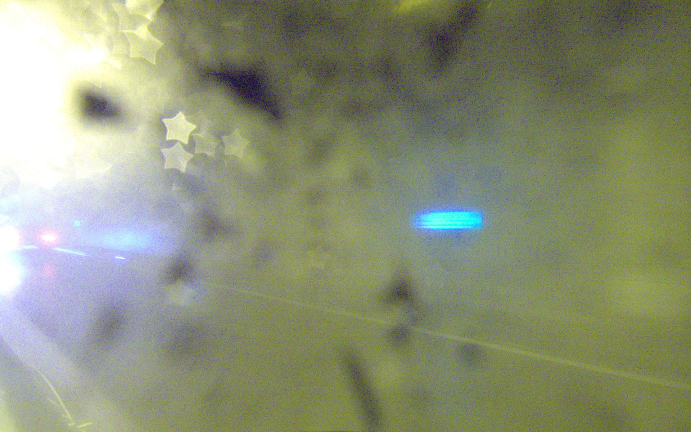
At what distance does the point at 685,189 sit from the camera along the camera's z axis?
14.4 feet

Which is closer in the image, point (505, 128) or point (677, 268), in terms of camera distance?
point (677, 268)

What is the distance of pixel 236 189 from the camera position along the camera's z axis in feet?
35.8

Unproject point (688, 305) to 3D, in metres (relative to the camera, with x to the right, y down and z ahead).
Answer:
(4.08, 1.03, 4.21)

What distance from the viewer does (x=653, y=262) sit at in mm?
4517

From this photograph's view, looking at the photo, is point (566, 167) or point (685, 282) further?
point (566, 167)

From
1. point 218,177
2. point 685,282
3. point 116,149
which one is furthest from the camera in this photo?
point 116,149

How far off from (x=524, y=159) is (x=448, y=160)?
1257mm

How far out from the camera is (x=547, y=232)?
534 centimetres

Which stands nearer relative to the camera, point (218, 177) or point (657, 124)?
point (657, 124)

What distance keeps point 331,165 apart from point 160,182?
9.21 metres

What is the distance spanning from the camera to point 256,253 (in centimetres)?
996

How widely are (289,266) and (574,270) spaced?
5969 millimetres

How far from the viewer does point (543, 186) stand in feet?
17.7

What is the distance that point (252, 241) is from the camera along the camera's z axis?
10186 mm

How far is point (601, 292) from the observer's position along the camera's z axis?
476 cm

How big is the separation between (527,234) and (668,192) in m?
1.69

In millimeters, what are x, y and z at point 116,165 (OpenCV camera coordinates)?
(-10437, -2221, 16782)

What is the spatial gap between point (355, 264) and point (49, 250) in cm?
1344

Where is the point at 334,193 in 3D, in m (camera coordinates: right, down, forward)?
(-0.12, -0.48, 8.19)

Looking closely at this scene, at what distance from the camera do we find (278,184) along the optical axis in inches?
374

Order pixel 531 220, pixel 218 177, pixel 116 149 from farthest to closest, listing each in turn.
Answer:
1. pixel 116 149
2. pixel 218 177
3. pixel 531 220

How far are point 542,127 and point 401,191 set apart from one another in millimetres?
2631
